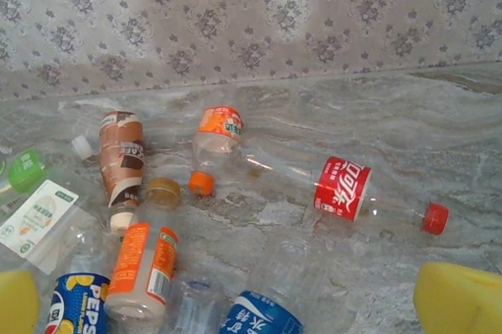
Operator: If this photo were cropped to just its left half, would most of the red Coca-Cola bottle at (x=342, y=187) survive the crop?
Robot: no
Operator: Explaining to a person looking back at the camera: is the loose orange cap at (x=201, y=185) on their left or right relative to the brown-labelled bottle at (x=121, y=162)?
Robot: left
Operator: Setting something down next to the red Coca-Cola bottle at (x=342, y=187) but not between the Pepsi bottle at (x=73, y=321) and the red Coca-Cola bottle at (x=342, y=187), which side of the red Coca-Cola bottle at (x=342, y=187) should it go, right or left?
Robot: right
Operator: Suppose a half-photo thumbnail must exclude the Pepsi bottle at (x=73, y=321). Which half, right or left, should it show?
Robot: right
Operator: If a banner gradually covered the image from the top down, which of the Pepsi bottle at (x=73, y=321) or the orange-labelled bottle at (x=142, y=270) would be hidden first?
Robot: the orange-labelled bottle
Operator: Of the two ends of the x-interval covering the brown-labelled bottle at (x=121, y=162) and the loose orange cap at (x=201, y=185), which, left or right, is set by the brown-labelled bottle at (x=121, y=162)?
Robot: left
